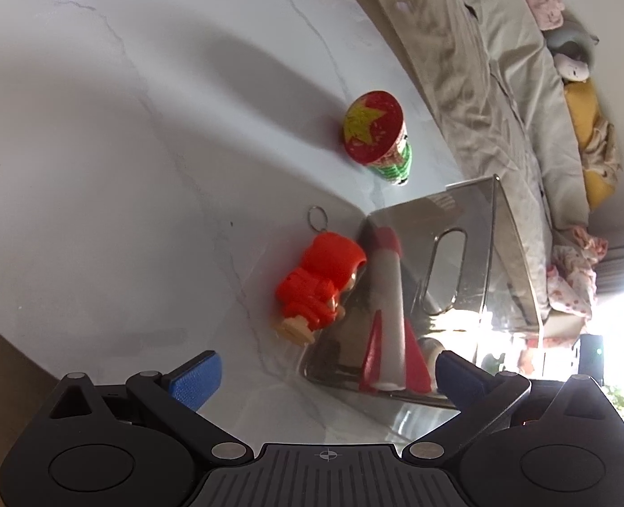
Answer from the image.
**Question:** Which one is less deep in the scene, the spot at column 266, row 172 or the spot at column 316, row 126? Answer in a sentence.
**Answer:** The nearer to the camera, of the spot at column 266, row 172 and the spot at column 316, row 126, is the spot at column 266, row 172.

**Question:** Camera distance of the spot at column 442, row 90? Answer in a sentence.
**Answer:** From the viewpoint of this photo, the spot at column 442, row 90 is 834 millimetres away.

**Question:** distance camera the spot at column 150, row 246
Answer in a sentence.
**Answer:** Measured from the camera, the spot at column 150, row 246 is 192 millimetres away.

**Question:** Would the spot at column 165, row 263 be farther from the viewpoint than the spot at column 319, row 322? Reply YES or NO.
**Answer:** NO.

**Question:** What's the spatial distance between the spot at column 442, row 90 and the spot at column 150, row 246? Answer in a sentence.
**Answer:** The spot at column 442, row 90 and the spot at column 150, row 246 sit about 922 millimetres from each other.

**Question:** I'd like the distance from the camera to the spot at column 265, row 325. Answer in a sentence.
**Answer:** The depth of the spot at column 265, row 325 is 247 millimetres.

